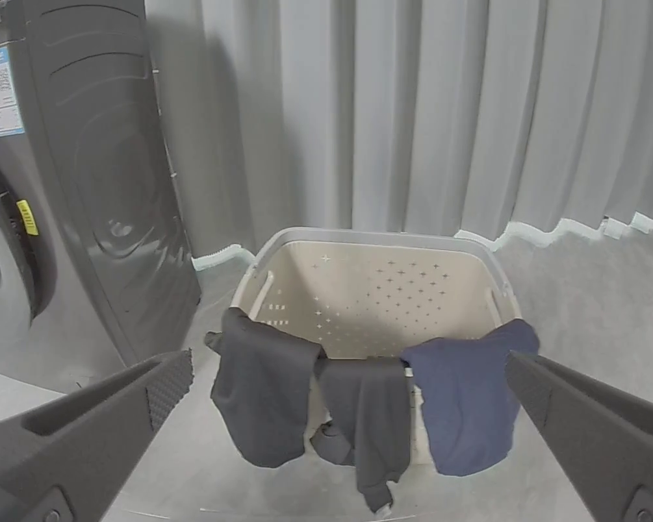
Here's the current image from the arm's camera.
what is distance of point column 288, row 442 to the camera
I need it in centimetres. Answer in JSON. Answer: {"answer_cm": 45.9}
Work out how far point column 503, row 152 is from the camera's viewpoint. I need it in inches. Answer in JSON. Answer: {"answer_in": 36.8}
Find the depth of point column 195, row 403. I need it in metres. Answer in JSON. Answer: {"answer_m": 0.708}
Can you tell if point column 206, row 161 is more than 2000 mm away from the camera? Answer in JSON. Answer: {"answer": false}
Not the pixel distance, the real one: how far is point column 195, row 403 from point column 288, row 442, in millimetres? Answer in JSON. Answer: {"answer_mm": 343}
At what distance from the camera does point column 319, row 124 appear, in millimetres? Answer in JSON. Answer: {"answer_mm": 865}
